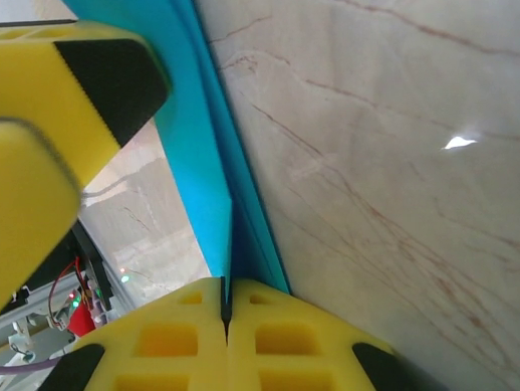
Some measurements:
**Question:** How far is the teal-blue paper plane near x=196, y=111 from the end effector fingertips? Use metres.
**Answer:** 0.045 m

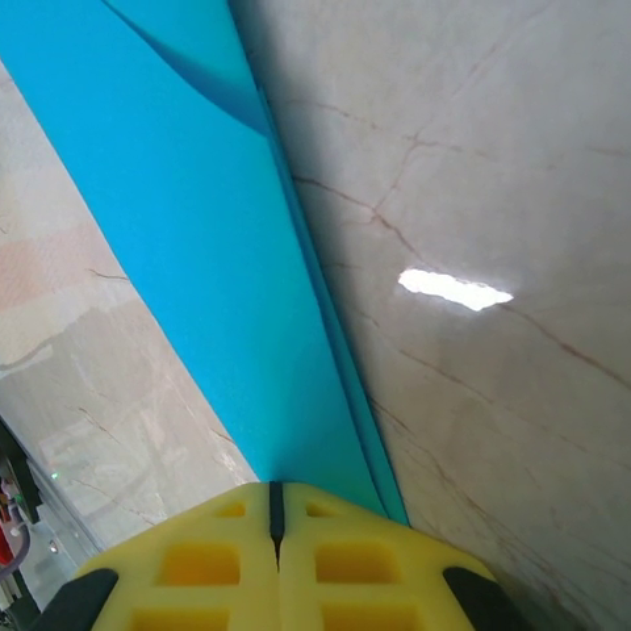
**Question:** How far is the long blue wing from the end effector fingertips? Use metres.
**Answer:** 0.049 m

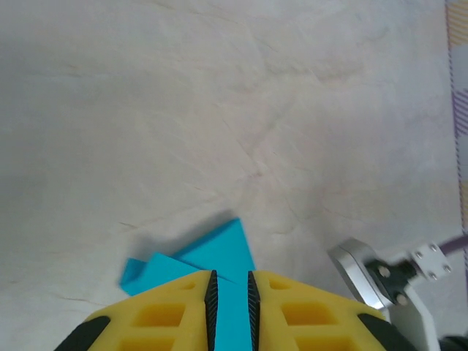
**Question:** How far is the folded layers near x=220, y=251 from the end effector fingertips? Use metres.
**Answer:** 0.092 m

